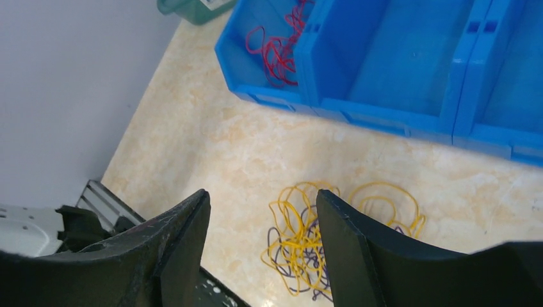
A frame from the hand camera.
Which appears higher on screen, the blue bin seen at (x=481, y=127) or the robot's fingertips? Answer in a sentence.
In the image, the blue bin seen at (x=481, y=127) appears higher than the robot's fingertips.
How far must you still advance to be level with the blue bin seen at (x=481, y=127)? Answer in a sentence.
In the gripper's forward direction, the gap from the tips to the blue bin seen at (x=481, y=127) measures 87 millimeters.
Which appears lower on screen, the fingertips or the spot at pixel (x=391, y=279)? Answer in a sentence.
In the picture, the spot at pixel (x=391, y=279) appears lower than the fingertips.
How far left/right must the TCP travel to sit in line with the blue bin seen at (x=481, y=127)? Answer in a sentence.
Measured left/right from the fingertips, the blue bin seen at (x=481, y=127) sits 182 millimeters right.
